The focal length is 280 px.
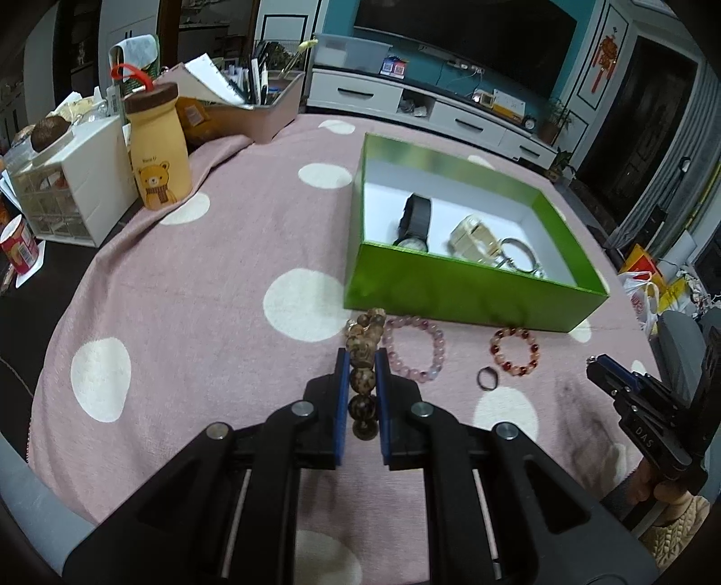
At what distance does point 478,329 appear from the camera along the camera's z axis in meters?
0.239

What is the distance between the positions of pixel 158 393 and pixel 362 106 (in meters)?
1.906

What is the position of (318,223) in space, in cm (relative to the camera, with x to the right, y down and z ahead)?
(-4.3, -6.4, 28.2)

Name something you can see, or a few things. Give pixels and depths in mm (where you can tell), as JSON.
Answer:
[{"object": "dark ring", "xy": [487, 377]}, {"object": "cream watch", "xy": [473, 237]}, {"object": "silver bangle", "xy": [518, 254]}, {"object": "green box", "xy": [451, 292], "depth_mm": 203}, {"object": "pink bead bracelet", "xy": [416, 349]}, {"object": "brown wooden bead bracelet", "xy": [363, 380]}]

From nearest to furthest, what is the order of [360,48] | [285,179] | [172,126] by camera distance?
[172,126] → [285,179] → [360,48]

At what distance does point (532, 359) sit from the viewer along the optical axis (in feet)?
0.745

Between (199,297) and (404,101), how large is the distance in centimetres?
193.8

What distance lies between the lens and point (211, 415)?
0.146m

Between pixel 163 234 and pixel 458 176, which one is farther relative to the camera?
pixel 458 176

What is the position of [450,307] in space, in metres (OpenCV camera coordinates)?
(0.074, 0.018, 0.218)

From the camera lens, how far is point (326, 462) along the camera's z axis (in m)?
0.064

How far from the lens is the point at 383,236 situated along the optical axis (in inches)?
11.29

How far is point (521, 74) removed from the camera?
1417 mm

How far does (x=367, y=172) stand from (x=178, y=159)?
23.2cm

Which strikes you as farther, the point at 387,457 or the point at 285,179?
the point at 285,179

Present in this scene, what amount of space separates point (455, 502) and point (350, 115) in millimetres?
2009

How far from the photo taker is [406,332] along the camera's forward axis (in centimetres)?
22.1

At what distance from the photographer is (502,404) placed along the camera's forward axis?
0.194 meters
